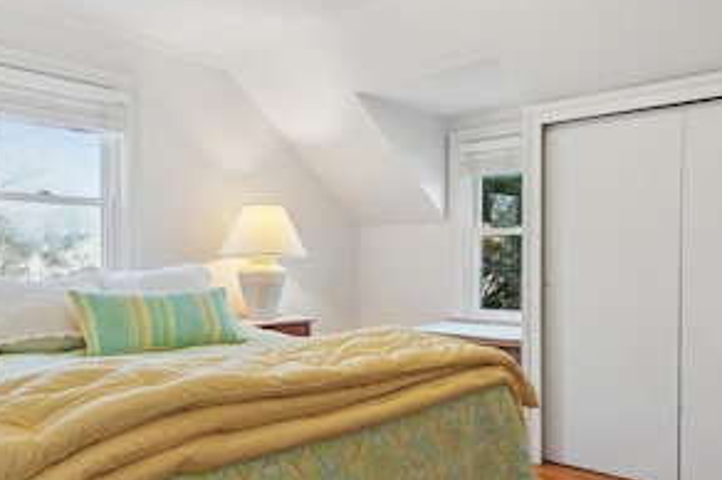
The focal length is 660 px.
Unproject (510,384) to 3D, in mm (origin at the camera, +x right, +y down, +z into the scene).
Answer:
(562, 537, 2369)

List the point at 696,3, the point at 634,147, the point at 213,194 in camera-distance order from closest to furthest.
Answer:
the point at 696,3 → the point at 634,147 → the point at 213,194

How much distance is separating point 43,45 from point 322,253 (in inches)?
84.0

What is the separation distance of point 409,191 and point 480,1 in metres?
1.61

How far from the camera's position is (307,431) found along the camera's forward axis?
5.42 feet

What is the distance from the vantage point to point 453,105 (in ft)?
13.8

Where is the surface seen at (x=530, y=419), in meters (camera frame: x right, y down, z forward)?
(0.94, 0.98, 3.48)

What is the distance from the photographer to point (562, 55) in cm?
316

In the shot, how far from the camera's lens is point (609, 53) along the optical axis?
3030 millimetres

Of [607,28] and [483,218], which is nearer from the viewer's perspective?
[607,28]

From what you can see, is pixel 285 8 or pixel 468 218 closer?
pixel 285 8

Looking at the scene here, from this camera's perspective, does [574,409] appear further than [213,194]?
No

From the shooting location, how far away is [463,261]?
4464 mm

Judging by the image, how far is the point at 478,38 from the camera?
128 inches

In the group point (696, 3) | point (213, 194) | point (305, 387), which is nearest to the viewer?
point (305, 387)

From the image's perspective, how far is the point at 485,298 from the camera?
443 cm

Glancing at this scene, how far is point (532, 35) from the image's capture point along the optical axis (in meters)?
3.12

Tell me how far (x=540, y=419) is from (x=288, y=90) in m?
2.48

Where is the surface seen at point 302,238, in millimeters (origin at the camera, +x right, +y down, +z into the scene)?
(-383, 0, 4705)

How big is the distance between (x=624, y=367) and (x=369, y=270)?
2.25 meters

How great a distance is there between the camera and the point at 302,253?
13.5 ft

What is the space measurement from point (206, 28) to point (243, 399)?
2.73 metres

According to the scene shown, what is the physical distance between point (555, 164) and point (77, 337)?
7.95ft
